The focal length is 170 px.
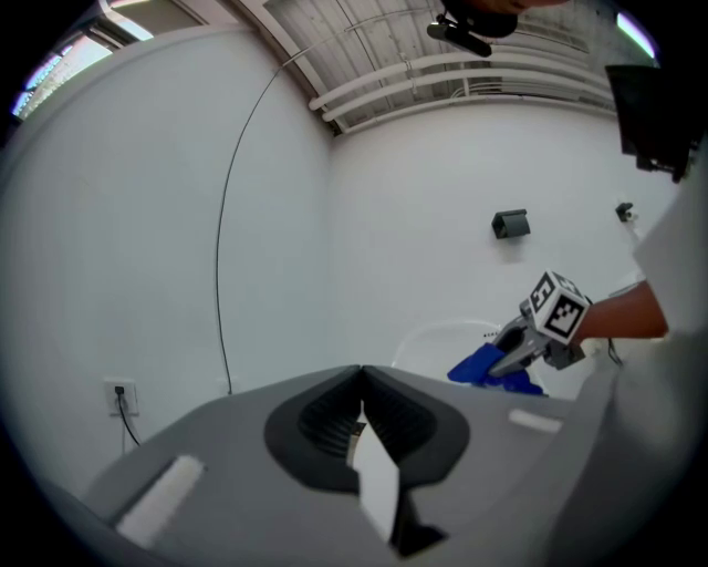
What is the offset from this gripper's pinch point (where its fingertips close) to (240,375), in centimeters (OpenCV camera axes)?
(-42.5, 28.4, 38.2)

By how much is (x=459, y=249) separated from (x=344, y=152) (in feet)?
4.786

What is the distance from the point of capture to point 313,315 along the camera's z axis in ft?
3.052

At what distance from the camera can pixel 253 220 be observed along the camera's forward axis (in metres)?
0.653

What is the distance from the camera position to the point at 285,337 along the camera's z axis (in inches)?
28.58

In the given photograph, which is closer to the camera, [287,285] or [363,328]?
[287,285]

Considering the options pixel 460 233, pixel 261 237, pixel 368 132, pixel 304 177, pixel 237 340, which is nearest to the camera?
pixel 237 340

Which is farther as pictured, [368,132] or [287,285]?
[368,132]

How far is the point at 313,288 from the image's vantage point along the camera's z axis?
0.973m

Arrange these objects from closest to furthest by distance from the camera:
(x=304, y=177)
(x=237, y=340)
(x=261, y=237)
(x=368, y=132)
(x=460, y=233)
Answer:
(x=237, y=340)
(x=261, y=237)
(x=460, y=233)
(x=304, y=177)
(x=368, y=132)

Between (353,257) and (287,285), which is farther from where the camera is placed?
(353,257)

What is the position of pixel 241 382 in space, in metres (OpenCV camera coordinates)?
(-0.415, 0.363, 0.488)

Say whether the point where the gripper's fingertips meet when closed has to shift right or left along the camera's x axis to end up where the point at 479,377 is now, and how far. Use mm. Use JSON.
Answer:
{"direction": "right", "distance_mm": 212}

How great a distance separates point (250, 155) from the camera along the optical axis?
0.633m

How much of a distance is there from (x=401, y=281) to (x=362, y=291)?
0.251m

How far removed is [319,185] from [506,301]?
4.910 feet

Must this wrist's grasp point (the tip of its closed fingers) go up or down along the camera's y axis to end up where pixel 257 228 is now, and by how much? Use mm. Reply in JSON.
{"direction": "up", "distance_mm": 299}

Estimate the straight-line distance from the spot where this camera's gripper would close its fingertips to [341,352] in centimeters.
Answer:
100.7

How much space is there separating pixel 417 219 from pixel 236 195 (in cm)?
101.4

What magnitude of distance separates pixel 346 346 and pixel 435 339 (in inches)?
24.09

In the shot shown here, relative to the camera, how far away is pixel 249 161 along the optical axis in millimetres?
627

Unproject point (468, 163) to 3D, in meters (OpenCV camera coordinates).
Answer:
(0.840, -0.893, 0.939)

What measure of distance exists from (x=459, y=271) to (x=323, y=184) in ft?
4.008

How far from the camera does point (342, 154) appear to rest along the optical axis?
1444 mm

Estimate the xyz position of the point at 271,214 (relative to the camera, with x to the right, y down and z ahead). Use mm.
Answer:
(-418, -346, 749)

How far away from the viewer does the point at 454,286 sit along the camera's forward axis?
862mm

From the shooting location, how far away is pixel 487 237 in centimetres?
82.8
